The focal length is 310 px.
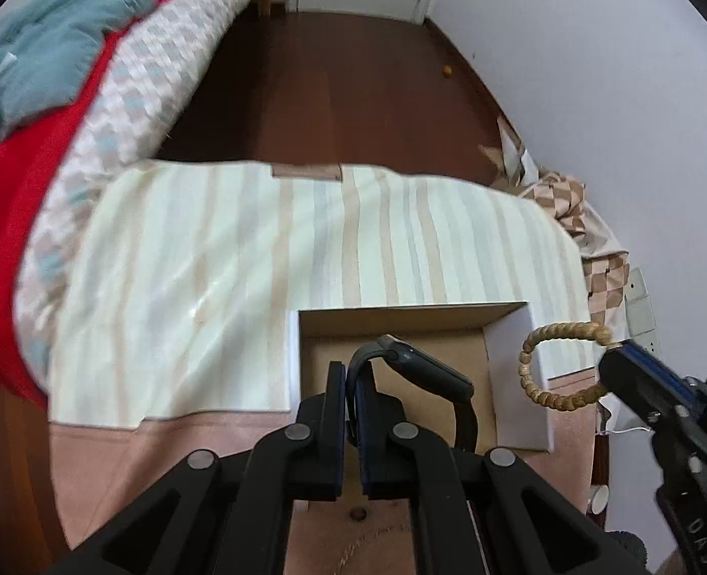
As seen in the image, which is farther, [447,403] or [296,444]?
[447,403]

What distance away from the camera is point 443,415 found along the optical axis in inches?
9.25

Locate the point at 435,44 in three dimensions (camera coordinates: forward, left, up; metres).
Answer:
(1.415, -0.501, 1.464)

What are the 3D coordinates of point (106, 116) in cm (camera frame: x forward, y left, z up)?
(27.9, 34.0, 23.7)

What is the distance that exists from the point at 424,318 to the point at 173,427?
0.667 ft

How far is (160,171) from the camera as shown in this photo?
27.9cm

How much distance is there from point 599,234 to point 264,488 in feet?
2.895

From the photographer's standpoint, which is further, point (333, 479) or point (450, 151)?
point (450, 151)

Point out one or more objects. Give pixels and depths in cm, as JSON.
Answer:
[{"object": "black smartwatch", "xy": [416, 365], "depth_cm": 10.0}]

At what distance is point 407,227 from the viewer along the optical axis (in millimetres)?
301

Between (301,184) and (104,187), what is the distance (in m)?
0.245

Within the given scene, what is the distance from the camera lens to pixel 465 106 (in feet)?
3.825

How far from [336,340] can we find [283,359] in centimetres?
4.5

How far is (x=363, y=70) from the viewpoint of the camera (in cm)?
114.9

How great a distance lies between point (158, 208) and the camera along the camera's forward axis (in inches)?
10.37

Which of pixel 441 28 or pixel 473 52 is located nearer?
pixel 473 52

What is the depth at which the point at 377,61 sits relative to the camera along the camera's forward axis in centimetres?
120.1

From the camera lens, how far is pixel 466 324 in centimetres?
24.8
